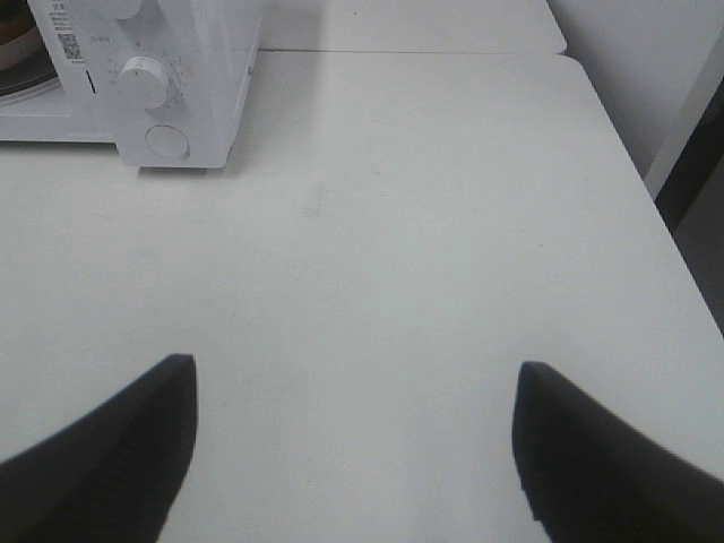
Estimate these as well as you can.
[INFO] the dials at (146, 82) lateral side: Left
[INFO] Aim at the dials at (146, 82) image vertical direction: Up
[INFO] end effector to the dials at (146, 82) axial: 0.358 meters
